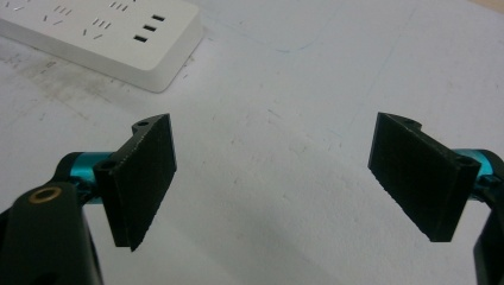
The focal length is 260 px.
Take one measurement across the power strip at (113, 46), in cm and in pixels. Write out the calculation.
Physical size ~ 16.0 cm
Endpoints: (29, 46), (196, 46)
Apparent size = 196 - 29 = 167 px
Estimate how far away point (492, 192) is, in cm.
7.2
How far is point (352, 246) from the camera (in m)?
0.18
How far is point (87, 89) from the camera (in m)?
0.23
